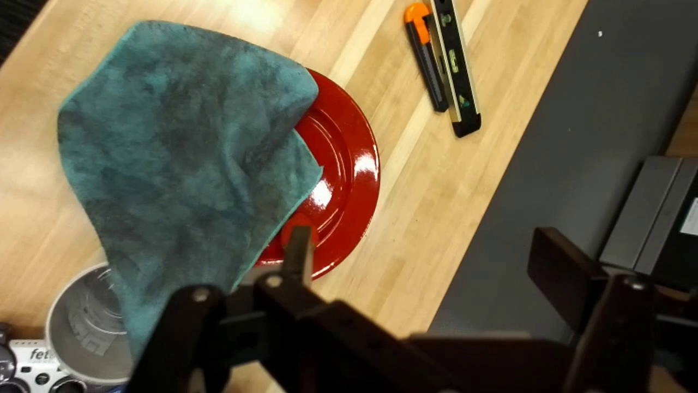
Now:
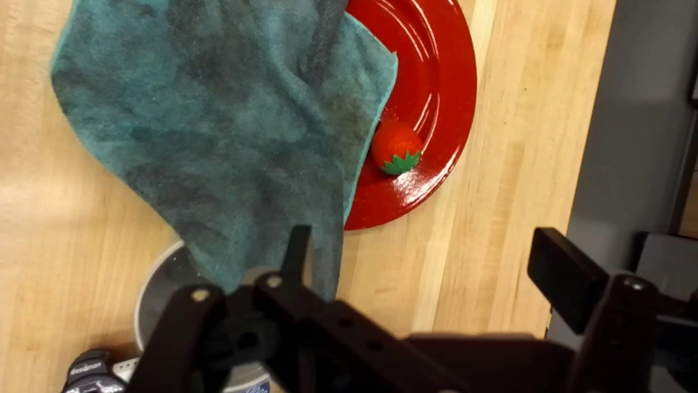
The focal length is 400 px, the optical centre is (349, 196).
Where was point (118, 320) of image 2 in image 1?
[28, 305]
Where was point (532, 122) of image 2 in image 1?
[415, 246]
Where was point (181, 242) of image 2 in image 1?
[106, 263]
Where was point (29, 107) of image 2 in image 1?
[32, 126]
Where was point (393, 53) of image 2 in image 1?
[321, 167]
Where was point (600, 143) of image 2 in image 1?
[515, 275]
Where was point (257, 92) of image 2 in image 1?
[206, 166]
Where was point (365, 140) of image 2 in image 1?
[279, 222]
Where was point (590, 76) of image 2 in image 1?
[469, 225]
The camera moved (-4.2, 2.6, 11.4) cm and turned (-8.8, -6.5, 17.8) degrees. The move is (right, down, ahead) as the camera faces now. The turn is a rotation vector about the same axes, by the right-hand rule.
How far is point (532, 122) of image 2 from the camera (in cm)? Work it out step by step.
Same point in image 1: (415, 246)
Lens distortion: small
Without the rotation = (415, 246) rotated by (8.8, 6.5, -17.8) degrees = (465, 156)
Parallax in x = 465 - 532 = -67 px
Pixels from centre = 465 - 349 = 116 px
Depth = (focal length * move right - pixels from centre * move ahead) / parallax = (400 * (-4.2) - 116 * 11.4) / (-67) = (-1680 - 1322.4) / (-67) = -3002.4 / (-67) = 44.8 cm
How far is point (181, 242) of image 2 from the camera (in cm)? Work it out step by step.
Same point in image 1: (106, 263)
Lens distortion: small
Without the rotation = (106, 263) rotated by (8.8, 6.5, -17.8) degrees = (189, 258)
Parallax in y = 258 - 242 = 16 px
Pixels from centre = 258 - 196 = 62 px
Depth = (focal length * move down - pixels from centre * move ahead) / parallax = (400 * 2.6 - 62 * 11.4) / 16 = (1040 - 706.8) / 16 = 333.2 / 16 = 20.8 cm
